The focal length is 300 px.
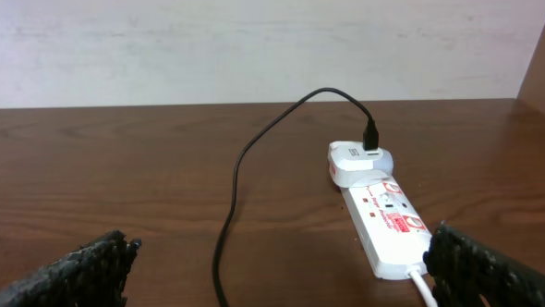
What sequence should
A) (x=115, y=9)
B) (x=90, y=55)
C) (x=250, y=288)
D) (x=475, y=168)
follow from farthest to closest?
(x=90, y=55) > (x=115, y=9) > (x=475, y=168) > (x=250, y=288)

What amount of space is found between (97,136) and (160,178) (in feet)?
0.63

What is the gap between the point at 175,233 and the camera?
1.066 ft

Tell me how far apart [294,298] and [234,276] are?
59mm

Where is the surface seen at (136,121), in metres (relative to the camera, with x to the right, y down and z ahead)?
(-0.255, -0.060, 0.557)

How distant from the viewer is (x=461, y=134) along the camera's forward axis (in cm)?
50.4

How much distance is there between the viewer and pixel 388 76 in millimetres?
607

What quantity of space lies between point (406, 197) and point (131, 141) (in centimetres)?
42.4

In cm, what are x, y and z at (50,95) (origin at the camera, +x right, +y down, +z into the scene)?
(-44.6, -11.6, 59.2)

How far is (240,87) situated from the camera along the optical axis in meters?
0.60

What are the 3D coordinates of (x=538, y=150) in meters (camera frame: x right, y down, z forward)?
(0.410, -0.005, 0.458)

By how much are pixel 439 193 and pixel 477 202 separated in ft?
0.14

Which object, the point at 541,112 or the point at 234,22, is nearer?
the point at 234,22

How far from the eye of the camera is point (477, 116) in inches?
22.02

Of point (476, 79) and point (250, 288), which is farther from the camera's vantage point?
point (476, 79)

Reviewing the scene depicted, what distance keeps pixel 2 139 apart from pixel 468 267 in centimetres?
66.9

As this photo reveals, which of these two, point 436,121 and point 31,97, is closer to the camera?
point 436,121

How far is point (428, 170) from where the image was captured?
41.8 cm

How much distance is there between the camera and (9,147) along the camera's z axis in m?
0.48

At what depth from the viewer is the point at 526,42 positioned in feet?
1.91

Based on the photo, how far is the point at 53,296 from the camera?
6.4 centimetres

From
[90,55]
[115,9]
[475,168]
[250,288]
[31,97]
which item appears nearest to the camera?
[250,288]

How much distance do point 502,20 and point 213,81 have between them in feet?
1.84
